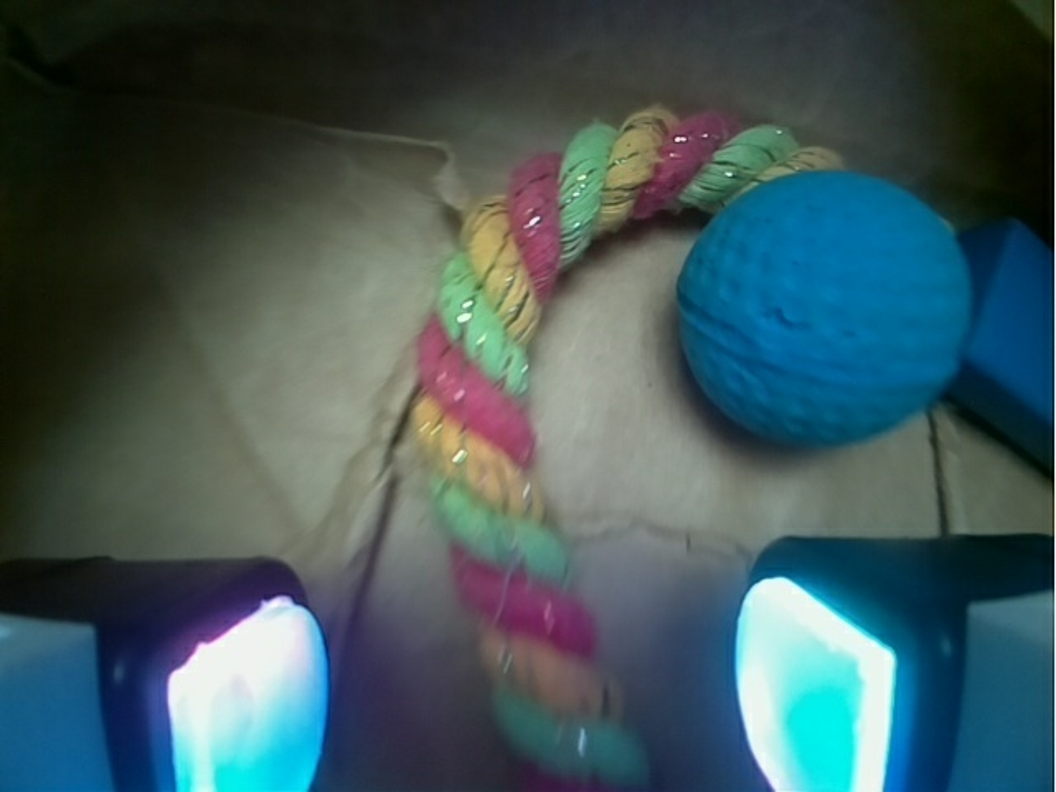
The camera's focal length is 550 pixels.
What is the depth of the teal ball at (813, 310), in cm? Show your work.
Physical size: about 3.9 cm
Edge pixels: (686, 361), (962, 251)
Size in the image = sqrt((962 - 686)^2 + (361 - 251)^2) = 297 px
Distance from the camera = focal length * physical size / size in the image = 550 * 3.9 / 297 = 7.2 cm
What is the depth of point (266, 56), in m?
0.098
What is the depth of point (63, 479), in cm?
9.2
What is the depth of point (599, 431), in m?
0.094
